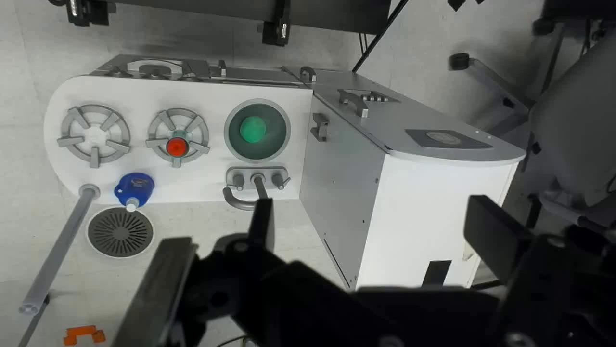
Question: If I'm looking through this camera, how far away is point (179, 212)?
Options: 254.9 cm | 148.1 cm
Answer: 148.1 cm

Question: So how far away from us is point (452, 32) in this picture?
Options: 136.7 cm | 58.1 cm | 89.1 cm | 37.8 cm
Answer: 136.7 cm

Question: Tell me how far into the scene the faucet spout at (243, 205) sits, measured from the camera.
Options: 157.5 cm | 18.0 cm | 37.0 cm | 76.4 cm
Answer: 76.4 cm

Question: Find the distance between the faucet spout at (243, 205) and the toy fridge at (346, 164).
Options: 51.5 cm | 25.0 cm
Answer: 25.0 cm

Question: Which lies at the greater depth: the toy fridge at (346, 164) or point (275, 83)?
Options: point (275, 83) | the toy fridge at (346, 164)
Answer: point (275, 83)

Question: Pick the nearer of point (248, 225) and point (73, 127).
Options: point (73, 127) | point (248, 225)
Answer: point (73, 127)

